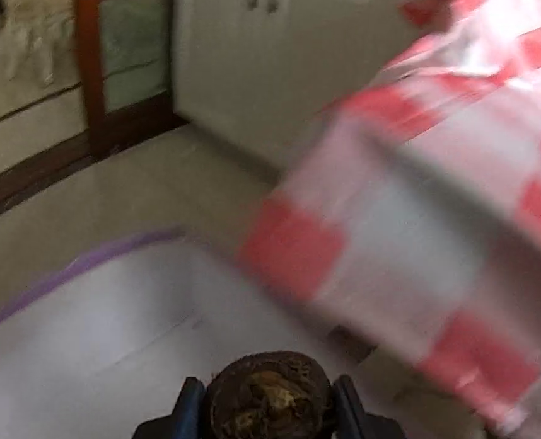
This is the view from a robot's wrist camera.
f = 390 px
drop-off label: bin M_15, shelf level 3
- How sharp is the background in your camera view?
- Blurry and out of focus
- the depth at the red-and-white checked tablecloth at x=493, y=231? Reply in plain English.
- The red-and-white checked tablecloth at x=493, y=231 has a depth from the camera of 147 millimeters.
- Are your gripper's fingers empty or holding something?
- They are holding something dark and round.
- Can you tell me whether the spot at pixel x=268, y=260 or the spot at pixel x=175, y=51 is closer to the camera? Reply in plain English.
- Of the spot at pixel x=268, y=260 and the spot at pixel x=175, y=51, nearest the camera position is the spot at pixel x=268, y=260.
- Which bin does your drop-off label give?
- M_15
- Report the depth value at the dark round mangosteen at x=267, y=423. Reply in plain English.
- The range from the camera to the dark round mangosteen at x=267, y=423 is 94 millimeters.
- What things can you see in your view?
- Dark round fruit, gripper fingers, white purple-rimmed container, checked cloth, pale cabinet, wood-framed glass
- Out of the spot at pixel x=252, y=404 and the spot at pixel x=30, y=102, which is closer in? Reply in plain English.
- Of the two, the spot at pixel x=252, y=404 and the spot at pixel x=30, y=102, the one nearest the camera is the spot at pixel x=252, y=404.
